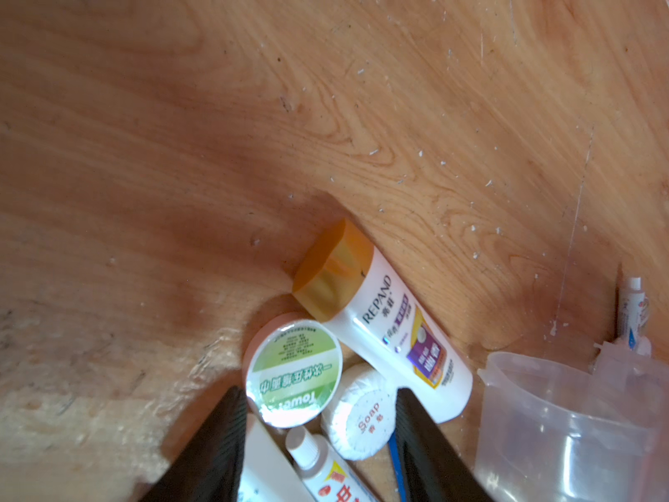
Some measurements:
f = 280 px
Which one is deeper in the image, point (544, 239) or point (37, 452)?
point (544, 239)
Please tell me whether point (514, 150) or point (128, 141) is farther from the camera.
point (514, 150)
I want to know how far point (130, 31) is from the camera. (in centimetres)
9 cm
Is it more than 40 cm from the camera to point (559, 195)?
no
